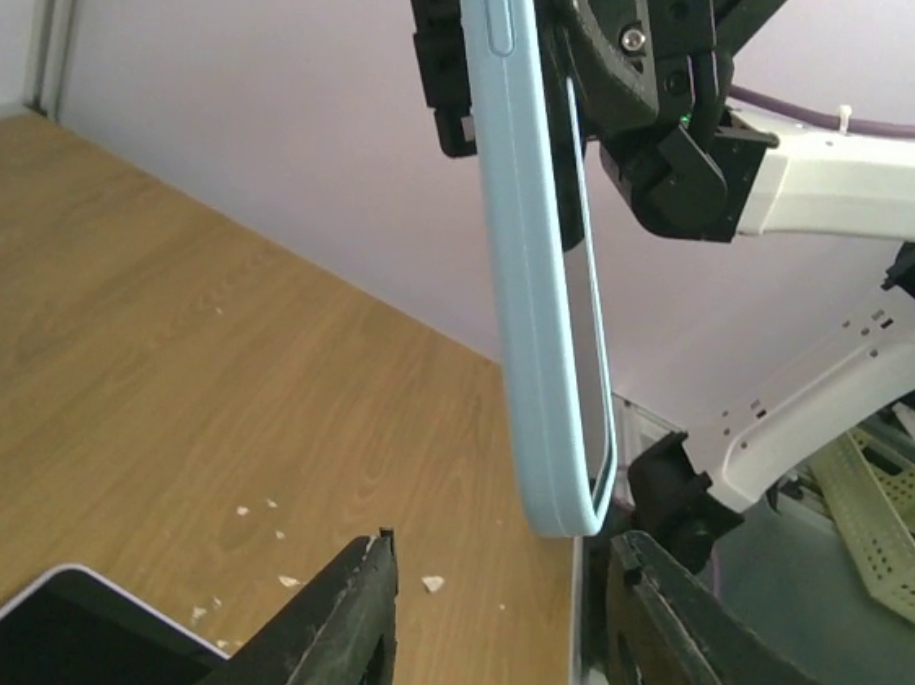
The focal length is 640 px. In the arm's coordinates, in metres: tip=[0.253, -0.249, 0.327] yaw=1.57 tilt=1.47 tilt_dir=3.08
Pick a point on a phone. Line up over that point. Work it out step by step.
Phone: pixel (72, 654)
Spot straight below the gripper: below the picture
Offset right in the picture ~ -0.088 m
Offset up in the picture ~ 0.128 m
Picture right, in the arm's axes = (cos(yaw), sin(yaw)) = (cos(1.57), sin(1.57)) = (0.001, 1.000)
Picture up, in the arm's axes = (-sin(yaw), cos(yaw)) = (-1.000, 0.001)
Move = offset right * picture right + offset up * picture up = -0.088 * (0.001, 1.000) + 0.128 * (-1.000, 0.001) = (-0.128, -0.088) m
New position = tip + move = (0.253, -0.249) + (-0.128, -0.088) = (0.125, -0.337) m
Length of the move = sqrt((-0.128)**2 + (-0.088)**2) = 0.155 m
Already lined up (within 0.02 m)? 0.155 >= 0.02, so no
